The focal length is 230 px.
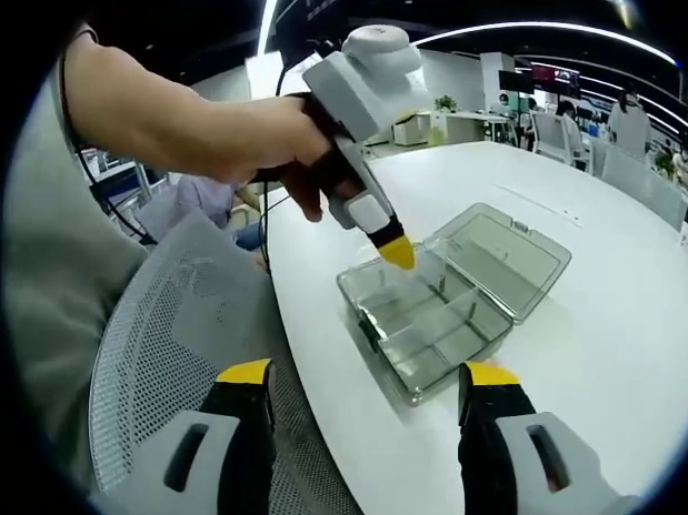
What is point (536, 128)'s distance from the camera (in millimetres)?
1303

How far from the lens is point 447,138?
322.2cm

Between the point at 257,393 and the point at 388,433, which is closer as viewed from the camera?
the point at 257,393

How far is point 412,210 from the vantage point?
1.531ft

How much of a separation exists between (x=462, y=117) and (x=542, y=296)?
3.908 metres

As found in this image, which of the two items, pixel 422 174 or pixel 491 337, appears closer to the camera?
pixel 491 337

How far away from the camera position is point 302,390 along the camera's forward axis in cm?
21.6

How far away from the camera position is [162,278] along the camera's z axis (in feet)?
0.631

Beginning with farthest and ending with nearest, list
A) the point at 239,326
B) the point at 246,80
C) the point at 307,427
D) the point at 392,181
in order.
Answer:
the point at 246,80 > the point at 392,181 > the point at 239,326 > the point at 307,427

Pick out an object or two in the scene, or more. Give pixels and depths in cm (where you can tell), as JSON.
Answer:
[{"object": "grey mesh chair", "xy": [175, 356]}, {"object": "box", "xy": [430, 323], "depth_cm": 19.8}]

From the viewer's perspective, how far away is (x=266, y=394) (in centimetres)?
8.1

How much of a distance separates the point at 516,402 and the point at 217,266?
0.326 meters

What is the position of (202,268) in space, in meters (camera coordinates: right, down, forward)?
(-0.177, 0.013, 0.254)

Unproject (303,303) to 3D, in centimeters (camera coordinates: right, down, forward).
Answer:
(-5.5, 6.3, 31.2)

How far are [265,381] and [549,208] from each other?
0.611 m

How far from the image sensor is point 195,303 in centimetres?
21.2

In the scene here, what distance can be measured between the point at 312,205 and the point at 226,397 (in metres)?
0.163

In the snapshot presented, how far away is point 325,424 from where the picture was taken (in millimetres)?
175
